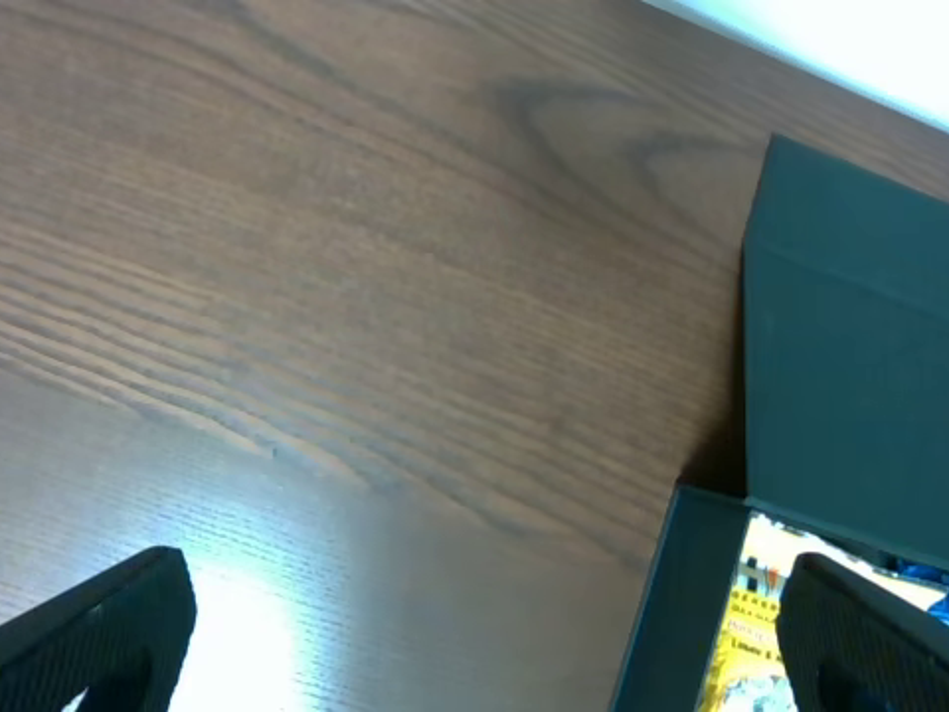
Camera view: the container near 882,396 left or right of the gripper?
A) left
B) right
B
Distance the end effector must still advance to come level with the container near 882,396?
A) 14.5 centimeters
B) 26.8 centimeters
B
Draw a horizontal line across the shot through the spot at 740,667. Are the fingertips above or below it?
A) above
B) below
A
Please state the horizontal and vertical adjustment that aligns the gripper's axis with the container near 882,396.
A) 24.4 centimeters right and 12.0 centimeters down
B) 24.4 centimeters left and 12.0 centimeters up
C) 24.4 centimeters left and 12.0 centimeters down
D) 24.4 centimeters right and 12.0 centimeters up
A
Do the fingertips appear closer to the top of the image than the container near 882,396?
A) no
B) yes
A
